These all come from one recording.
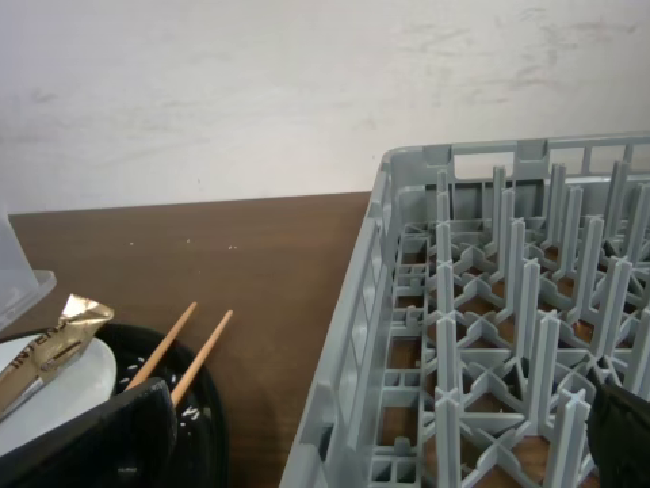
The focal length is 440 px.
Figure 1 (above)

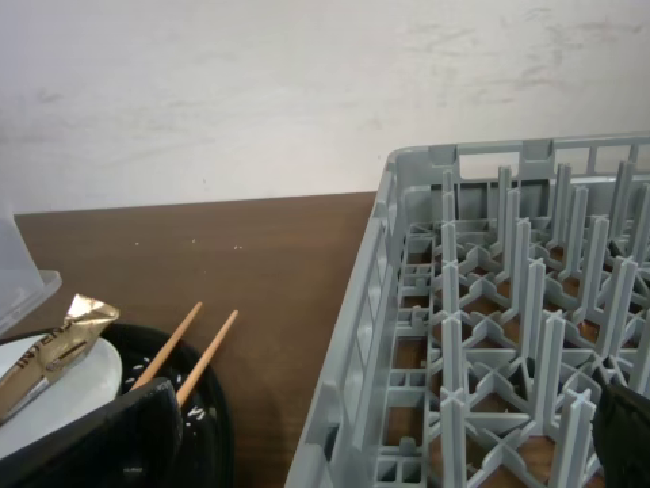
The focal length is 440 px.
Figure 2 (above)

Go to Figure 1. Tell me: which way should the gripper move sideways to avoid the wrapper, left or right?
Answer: Right
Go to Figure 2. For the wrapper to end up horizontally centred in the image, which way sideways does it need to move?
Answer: Right
